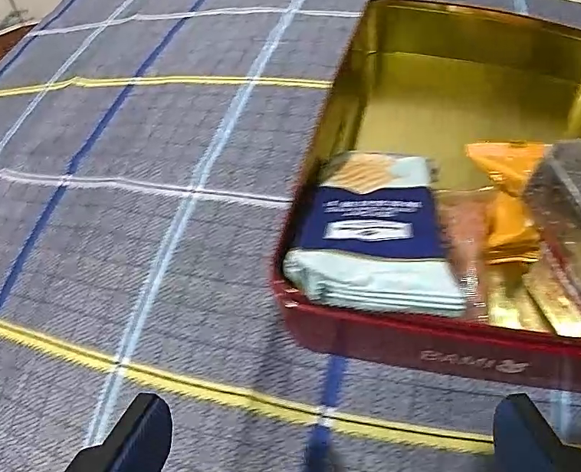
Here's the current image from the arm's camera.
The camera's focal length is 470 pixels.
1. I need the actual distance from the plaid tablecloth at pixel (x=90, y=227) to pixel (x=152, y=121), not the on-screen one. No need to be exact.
4 inches
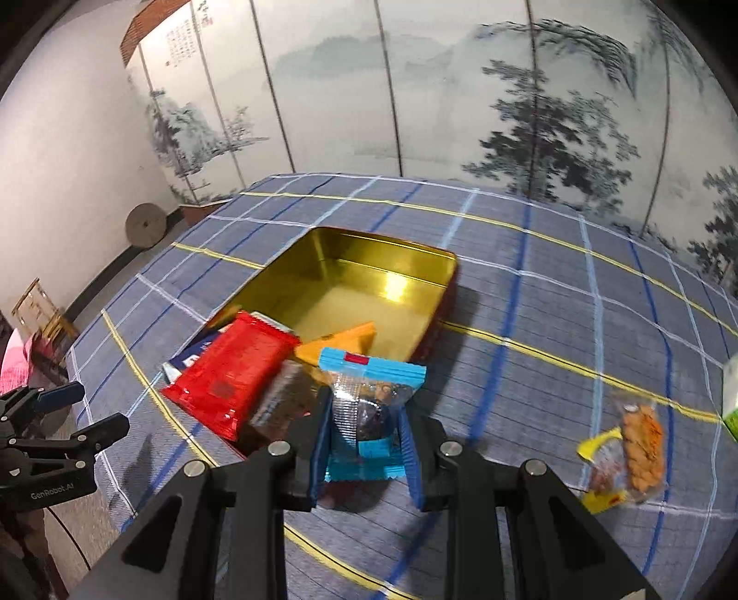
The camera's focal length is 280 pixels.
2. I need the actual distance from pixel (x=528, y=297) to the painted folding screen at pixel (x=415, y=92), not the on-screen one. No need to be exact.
34 inches
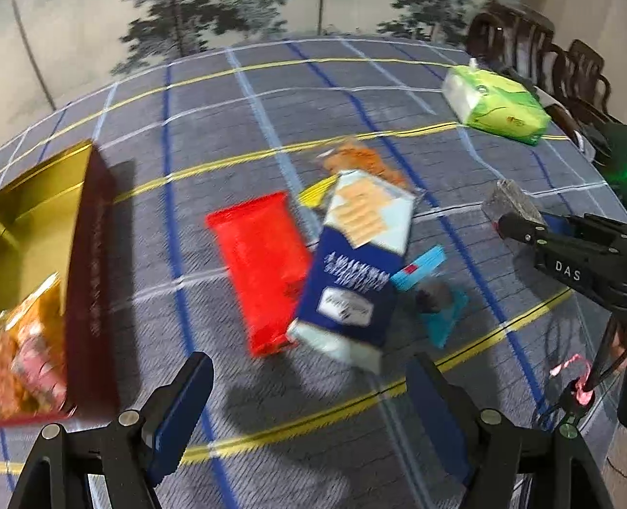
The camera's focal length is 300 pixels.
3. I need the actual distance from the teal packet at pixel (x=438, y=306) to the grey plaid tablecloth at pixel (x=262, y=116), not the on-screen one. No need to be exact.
10 inches
